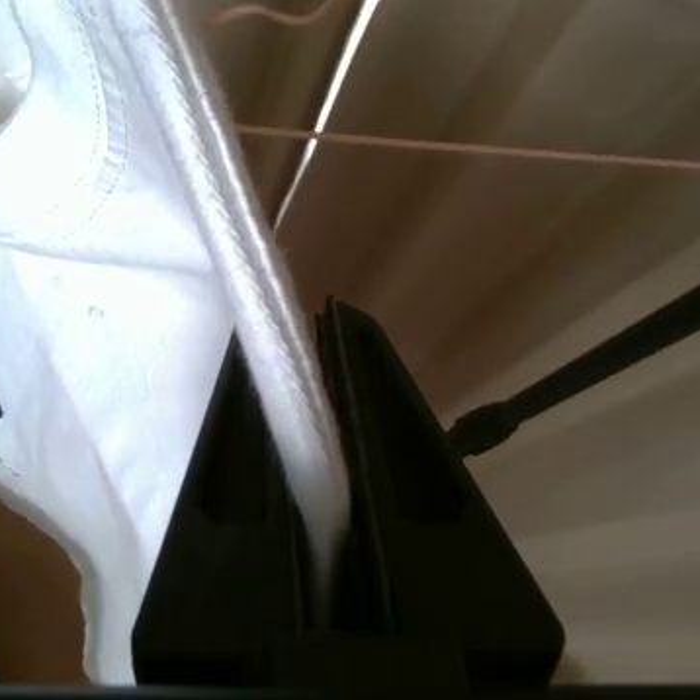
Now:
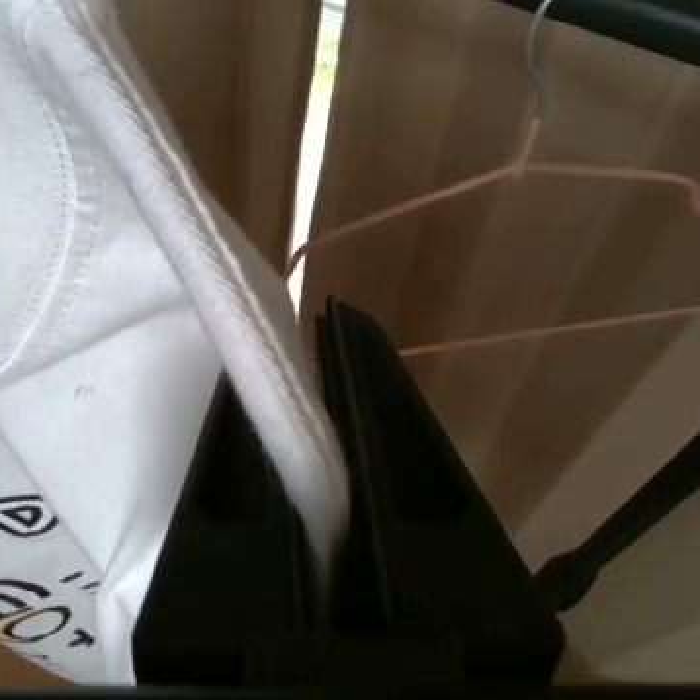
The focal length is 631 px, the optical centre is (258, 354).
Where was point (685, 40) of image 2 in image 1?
out of view
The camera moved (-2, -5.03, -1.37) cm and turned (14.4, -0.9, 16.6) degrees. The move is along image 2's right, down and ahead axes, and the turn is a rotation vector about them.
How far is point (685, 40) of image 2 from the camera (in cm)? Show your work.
In image 1: out of view, so can't triangulate
Depth by eye ~ 23.2 cm
